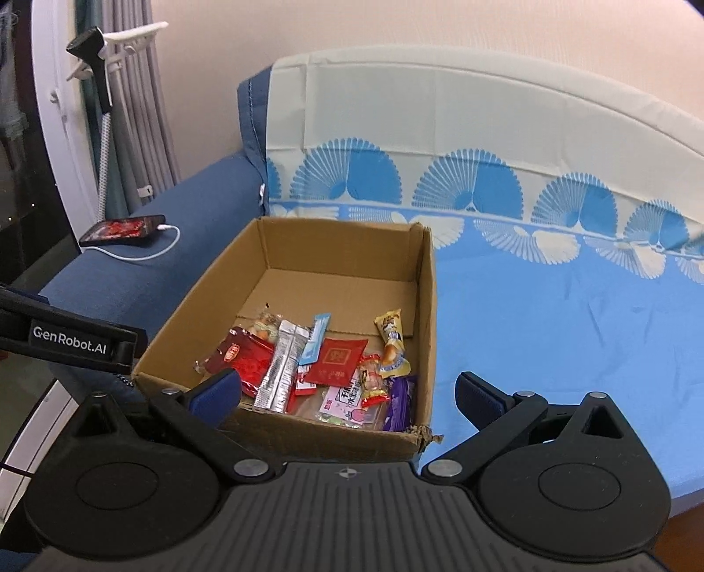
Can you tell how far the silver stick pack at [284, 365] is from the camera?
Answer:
As far as I can tell, the silver stick pack at [284, 365] is 375 millimeters from the camera.
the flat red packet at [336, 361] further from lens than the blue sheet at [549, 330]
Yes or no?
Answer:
no
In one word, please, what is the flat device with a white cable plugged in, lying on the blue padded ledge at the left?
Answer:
phone
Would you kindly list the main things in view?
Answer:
box, snack packets, bed, phone, cable, curtains, gripper
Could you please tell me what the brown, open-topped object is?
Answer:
a cardboard box
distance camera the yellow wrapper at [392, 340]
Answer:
Seen from the camera, the yellow wrapper at [392, 340] lies at a depth of 387 millimeters.
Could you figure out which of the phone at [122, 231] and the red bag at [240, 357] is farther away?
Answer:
Given the phone at [122, 231] and the red bag at [240, 357], the farther one from the lens is the phone.
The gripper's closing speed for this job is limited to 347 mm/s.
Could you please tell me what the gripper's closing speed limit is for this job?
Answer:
347 mm/s
